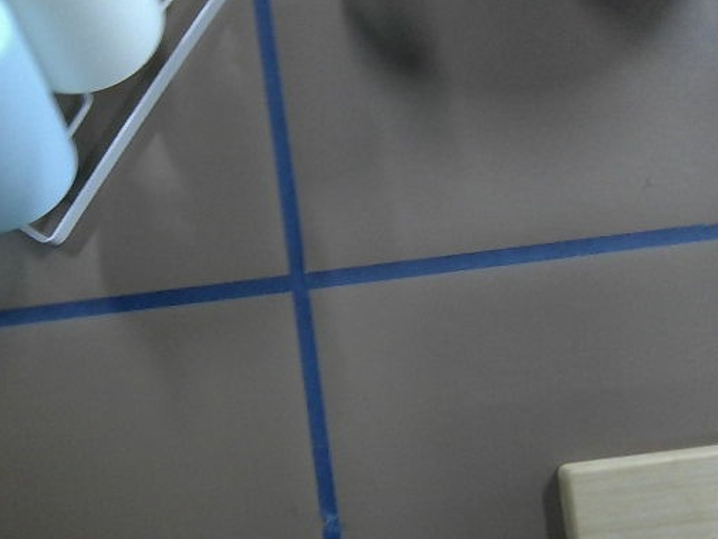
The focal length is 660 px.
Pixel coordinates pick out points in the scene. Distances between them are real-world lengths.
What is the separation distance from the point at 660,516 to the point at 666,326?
4.05 inches

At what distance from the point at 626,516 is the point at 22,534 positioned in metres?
0.326

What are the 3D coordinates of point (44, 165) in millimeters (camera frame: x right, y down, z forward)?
(-131, -43, 272)

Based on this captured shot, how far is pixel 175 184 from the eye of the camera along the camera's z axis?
1.229 feet

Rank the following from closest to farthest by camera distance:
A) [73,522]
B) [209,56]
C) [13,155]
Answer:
[13,155], [73,522], [209,56]

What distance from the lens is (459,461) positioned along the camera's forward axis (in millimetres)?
365

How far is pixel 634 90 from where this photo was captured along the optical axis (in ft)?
1.287

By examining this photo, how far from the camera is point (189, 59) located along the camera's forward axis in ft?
1.256

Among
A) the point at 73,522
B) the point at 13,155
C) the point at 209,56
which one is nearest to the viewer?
the point at 13,155

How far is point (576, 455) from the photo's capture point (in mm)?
368

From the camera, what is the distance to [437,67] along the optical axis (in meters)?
0.389

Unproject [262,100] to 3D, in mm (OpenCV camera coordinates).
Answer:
(-56, -97, 382)

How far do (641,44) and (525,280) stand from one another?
155 mm

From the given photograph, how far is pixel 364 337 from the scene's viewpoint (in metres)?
0.370

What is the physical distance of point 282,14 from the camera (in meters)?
0.388

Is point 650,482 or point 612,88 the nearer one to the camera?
point 650,482

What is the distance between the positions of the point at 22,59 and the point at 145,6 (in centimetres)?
6.5

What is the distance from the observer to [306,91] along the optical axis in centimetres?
38.4

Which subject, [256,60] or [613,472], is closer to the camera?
[613,472]

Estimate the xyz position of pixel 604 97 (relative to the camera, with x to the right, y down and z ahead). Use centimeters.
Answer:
(14.1, -9.9, 39.1)

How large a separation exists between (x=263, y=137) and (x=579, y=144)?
0.181m

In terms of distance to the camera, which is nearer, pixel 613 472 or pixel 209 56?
pixel 613 472

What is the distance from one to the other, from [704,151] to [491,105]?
0.125m
